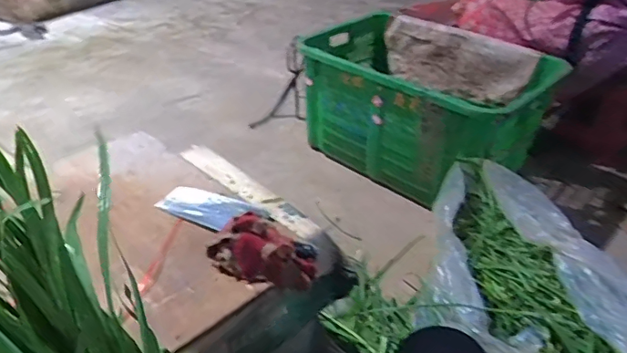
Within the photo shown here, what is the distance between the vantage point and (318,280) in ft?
2.683

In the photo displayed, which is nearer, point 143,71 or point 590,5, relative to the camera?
point 590,5

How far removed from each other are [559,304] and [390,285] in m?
0.424

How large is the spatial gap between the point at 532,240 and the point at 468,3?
3.234 feet

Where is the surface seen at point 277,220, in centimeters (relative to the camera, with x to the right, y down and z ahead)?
(-5.8, 7.0, 81.7)

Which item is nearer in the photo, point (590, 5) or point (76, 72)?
point (590, 5)

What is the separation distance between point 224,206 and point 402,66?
1259mm

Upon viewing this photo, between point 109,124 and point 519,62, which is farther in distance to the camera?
point 109,124

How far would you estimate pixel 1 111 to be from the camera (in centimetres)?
194.1

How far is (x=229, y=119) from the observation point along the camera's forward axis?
1980 millimetres

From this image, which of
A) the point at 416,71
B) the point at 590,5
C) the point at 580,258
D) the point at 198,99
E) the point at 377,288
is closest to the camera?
the point at 580,258

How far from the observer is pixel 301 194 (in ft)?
5.019

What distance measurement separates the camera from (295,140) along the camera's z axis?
6.014ft

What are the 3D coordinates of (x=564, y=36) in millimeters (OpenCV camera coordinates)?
(731, -407, 1508)

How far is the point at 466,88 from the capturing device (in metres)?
1.738

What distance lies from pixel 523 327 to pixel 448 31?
111.1 cm

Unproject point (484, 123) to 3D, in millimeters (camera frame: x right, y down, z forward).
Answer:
(409, -127, 1237)

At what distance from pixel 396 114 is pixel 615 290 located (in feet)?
2.296

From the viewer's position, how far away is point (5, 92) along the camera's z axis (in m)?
1.976

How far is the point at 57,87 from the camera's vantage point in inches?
83.62

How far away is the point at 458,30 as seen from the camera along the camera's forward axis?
1.702m

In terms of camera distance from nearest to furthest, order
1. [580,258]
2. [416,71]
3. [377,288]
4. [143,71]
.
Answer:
[580,258] < [377,288] < [416,71] < [143,71]

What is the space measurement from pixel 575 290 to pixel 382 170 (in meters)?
0.742
